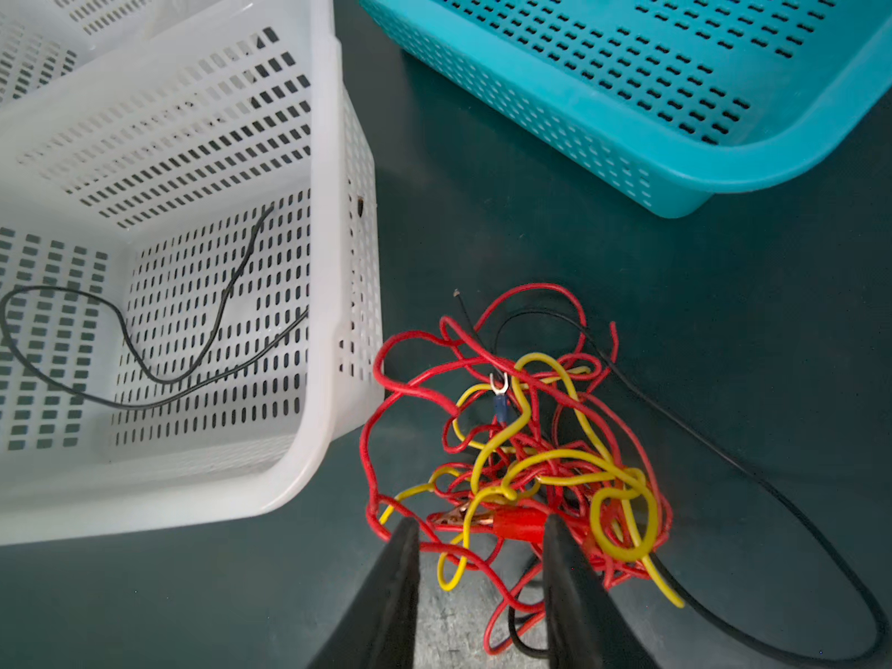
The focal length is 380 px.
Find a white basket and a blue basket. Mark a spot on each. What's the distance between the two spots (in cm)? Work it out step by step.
White basket: pixel (114, 196), depth: about 32.0 cm
Blue basket: pixel (697, 98), depth: about 23.5 cm
Offset across the image: about 45.0 cm
Depth offset = 32.0 - 23.5 = 8.5 cm
Total distance = sqrt(offset across the image^2 + depth offset^2) = sqrt(45.0^2 + 8.5^2) = 45.8 cm
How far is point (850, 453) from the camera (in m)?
0.175
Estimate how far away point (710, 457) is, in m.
0.191
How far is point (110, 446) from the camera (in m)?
0.308
